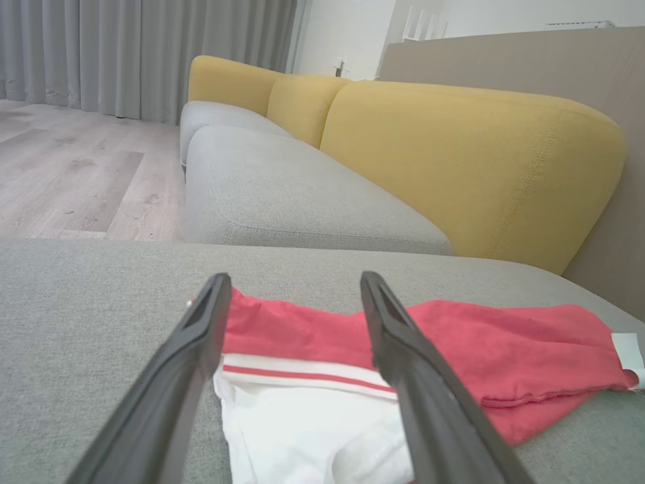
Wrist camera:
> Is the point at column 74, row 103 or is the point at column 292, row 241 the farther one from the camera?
The point at column 74, row 103
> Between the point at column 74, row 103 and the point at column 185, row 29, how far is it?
118.1 cm
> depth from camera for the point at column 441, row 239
78.6 cm
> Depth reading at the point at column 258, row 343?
19.6 cm
